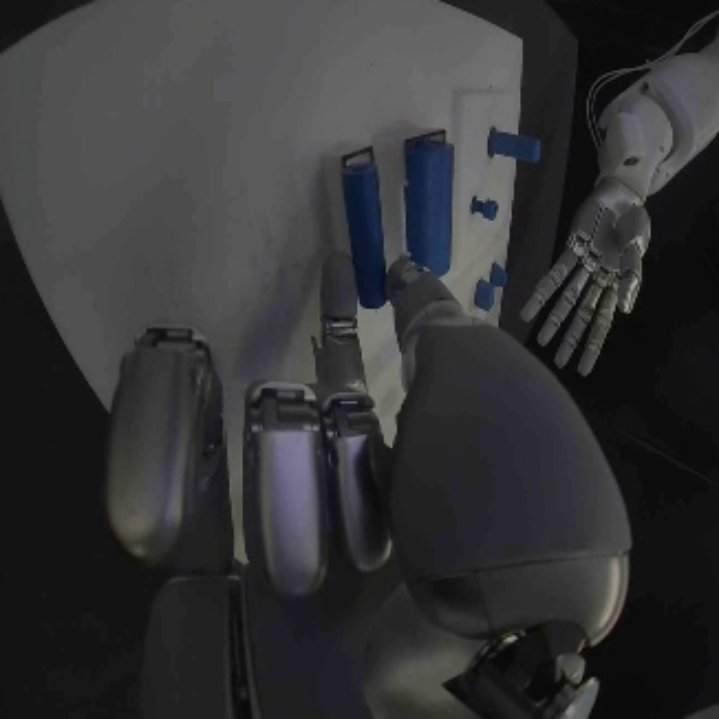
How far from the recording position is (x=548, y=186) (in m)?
0.431

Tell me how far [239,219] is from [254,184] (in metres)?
0.013

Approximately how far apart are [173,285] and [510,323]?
1.592 ft

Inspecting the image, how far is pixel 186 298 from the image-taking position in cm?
10.2

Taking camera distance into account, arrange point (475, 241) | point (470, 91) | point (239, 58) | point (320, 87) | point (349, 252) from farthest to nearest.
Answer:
point (475, 241) → point (470, 91) → point (349, 252) → point (320, 87) → point (239, 58)

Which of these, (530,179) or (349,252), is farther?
(530,179)

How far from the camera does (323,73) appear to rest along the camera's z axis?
0.353ft

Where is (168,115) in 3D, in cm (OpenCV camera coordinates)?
(-6.5, -6.4, 7.5)

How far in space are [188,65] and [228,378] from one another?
10.1 cm

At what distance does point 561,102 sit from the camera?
382mm

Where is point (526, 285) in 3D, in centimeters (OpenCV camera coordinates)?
(29.6, -10.7, 47.2)

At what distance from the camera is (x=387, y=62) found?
0.127 meters

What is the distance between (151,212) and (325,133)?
7.8cm

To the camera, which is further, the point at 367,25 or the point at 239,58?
the point at 367,25

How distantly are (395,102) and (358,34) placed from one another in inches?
1.53

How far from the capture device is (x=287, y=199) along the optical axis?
4.72 inches

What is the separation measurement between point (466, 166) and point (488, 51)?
94mm

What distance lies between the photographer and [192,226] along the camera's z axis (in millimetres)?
95

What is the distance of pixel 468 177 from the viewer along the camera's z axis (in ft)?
0.680

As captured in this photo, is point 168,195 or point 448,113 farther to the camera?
point 448,113

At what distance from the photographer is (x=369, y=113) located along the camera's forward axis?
0.432ft

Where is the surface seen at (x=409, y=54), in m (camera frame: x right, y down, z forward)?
(0.025, -0.139, 0.133)

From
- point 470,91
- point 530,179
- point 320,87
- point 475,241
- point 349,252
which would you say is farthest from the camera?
point 530,179
